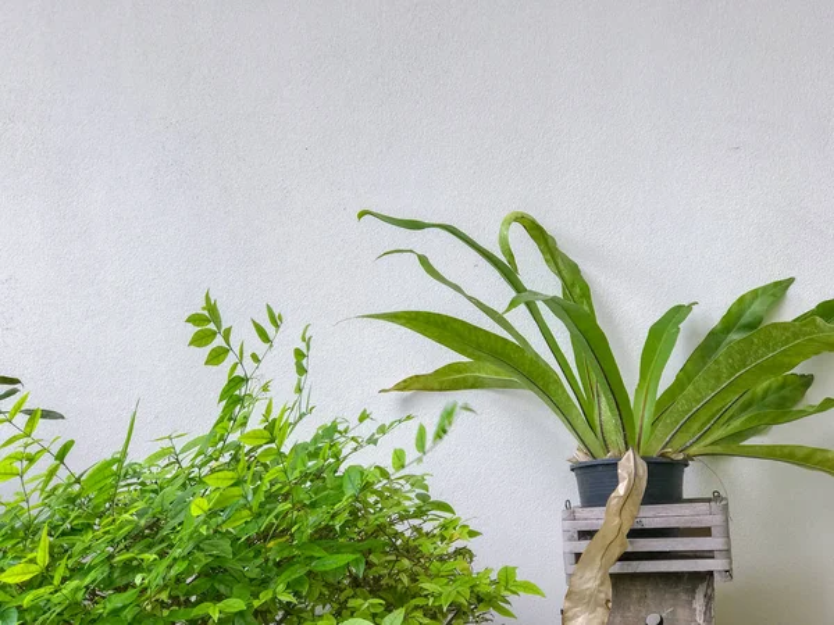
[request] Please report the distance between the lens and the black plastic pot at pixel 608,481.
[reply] Close to 216 cm.
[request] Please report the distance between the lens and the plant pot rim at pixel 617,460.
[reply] Close to 215 cm.
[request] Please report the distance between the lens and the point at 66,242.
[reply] Close to 259 cm.
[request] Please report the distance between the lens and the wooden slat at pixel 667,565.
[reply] Close to 211 cm.
